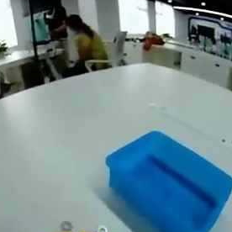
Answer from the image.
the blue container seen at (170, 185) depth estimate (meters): 0.264
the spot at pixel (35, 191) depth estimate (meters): 0.236
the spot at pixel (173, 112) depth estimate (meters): 0.507
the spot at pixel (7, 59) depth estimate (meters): 1.992
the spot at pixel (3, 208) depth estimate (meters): 0.198
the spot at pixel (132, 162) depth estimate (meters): 0.286
